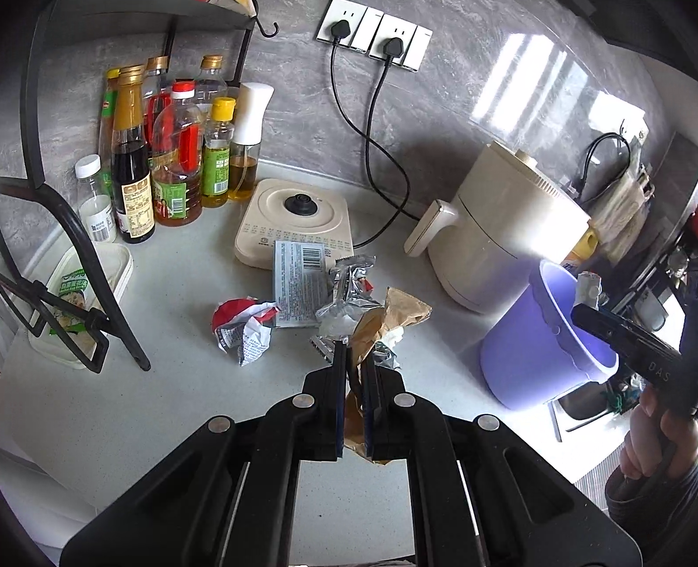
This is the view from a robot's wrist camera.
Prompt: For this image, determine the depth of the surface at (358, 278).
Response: It's roughly 30.9 centimetres from the lens.

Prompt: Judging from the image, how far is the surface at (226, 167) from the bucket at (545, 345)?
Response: About 51.5 centimetres.

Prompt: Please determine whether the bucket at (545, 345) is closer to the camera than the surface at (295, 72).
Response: Yes

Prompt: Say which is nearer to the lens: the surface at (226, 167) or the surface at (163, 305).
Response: That would be the surface at (163, 305).

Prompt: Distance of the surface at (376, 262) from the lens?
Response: Approximately 45.1 centimetres.

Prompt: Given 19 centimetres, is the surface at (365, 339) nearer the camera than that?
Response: Yes

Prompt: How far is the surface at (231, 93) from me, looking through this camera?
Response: That's 34.4 centimetres.

